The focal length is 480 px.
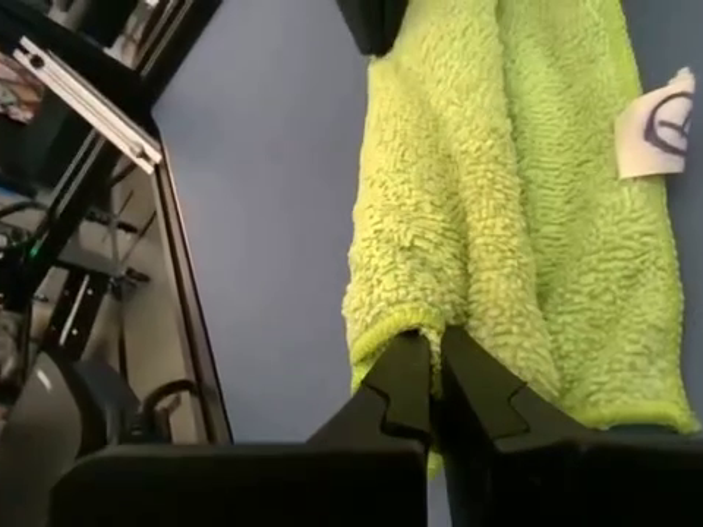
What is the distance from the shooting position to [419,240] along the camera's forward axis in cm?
11.0

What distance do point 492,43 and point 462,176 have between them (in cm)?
4.9

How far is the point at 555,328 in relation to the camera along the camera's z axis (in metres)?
0.118

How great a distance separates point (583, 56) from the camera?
5.64 inches

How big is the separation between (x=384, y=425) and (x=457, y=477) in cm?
2.4

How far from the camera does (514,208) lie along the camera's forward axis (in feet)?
0.389

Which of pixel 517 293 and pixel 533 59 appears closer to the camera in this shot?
pixel 517 293

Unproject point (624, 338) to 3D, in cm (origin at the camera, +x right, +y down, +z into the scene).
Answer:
(6.6, 1.8, 11.0)

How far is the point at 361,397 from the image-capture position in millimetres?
70

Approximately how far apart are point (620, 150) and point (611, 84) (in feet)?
0.079

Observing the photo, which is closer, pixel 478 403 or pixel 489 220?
pixel 478 403

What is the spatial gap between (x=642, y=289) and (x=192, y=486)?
114 mm

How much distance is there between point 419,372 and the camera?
7.8 centimetres

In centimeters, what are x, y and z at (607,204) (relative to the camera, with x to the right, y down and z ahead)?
(6.9, -1.6, 12.4)

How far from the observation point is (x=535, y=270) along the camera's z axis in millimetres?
117

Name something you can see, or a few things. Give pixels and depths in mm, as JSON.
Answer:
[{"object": "white tag", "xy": [655, 125], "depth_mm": 122}]

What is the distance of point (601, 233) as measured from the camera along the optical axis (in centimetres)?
12.1
